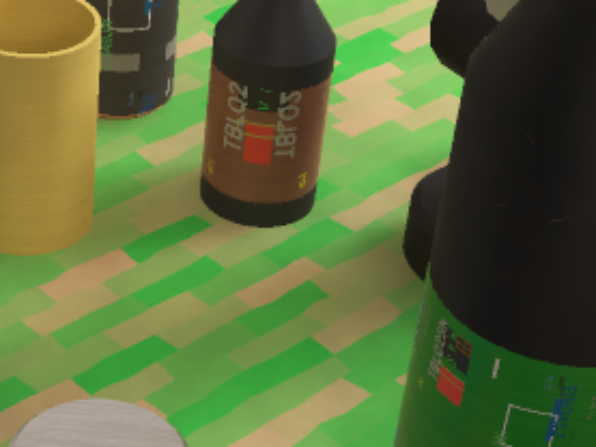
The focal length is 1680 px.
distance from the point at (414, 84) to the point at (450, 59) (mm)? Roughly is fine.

207

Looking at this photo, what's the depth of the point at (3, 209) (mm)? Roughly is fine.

799

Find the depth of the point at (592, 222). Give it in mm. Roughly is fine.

511

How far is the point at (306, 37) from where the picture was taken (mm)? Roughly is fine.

805

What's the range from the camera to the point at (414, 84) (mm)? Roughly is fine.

990

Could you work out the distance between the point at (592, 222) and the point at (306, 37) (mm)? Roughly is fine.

319

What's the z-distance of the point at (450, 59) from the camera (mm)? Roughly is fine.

783

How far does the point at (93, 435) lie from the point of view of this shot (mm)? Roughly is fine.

534

